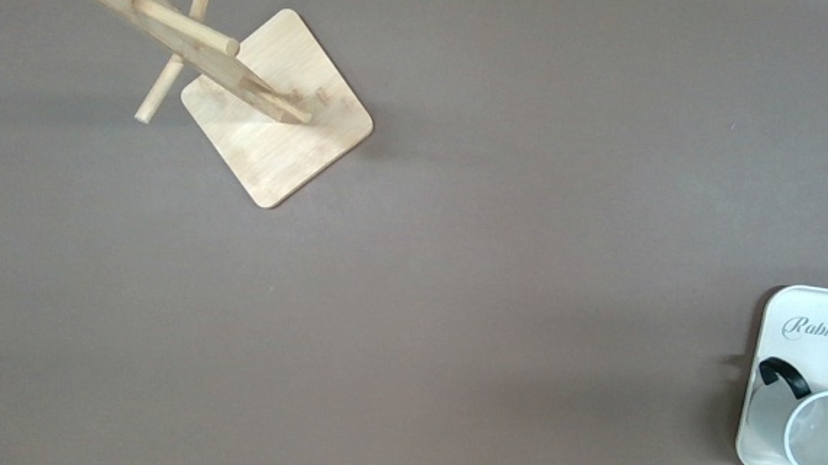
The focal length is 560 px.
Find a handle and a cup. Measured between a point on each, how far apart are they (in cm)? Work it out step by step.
Handle: pixel (772, 368), depth ≈ 60.0 cm
Cup: pixel (827, 433), depth ≈ 62.7 cm
Offset in the image plane ≈ 11.0 cm
Depth offset = 62.7 - 60.0 = 2.7 cm
Straight-line distance = √(offset in the image plane² + depth offset²) = √(11.0² + 2.7²) = 11.3 cm
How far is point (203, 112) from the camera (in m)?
0.62
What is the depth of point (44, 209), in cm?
65.0
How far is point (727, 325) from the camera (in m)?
0.64
